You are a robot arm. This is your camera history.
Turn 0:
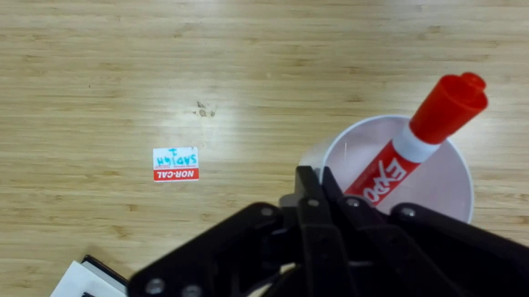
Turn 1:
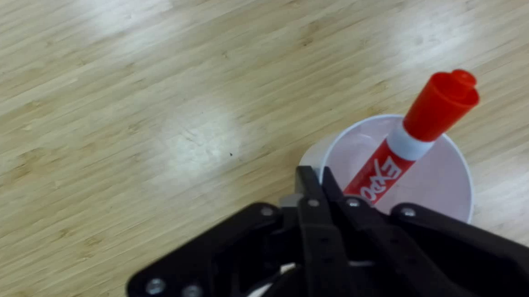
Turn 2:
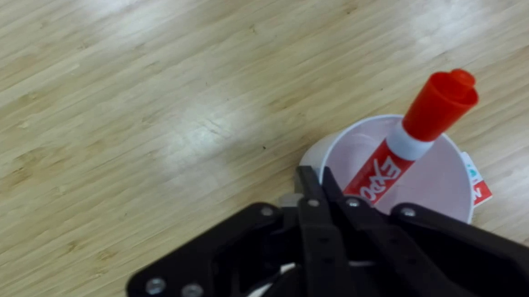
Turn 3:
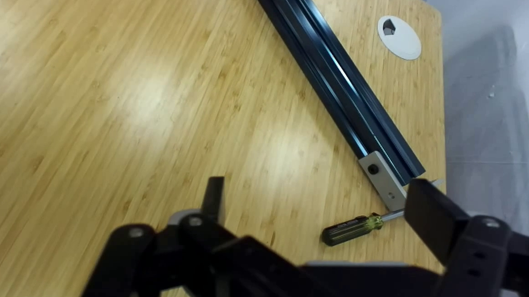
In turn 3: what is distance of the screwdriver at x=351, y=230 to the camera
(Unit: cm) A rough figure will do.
38cm

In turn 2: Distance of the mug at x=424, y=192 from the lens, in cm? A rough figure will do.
20cm

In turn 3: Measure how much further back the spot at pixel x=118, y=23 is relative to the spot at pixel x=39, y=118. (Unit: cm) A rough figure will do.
7cm

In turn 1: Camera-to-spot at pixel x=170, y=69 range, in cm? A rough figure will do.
28cm

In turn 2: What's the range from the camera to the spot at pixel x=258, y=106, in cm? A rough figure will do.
24cm

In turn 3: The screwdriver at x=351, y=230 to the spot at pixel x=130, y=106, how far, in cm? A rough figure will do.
28cm

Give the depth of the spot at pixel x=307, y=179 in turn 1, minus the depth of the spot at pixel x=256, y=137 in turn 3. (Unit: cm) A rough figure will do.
-25cm

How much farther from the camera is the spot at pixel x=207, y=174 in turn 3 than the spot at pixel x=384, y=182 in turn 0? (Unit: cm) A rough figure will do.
20cm

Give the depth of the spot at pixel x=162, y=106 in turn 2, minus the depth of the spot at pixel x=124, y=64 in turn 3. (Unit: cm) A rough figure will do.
-13cm

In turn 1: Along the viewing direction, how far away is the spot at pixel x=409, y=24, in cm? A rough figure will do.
29cm

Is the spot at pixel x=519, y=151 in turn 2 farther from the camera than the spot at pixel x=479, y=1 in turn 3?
No

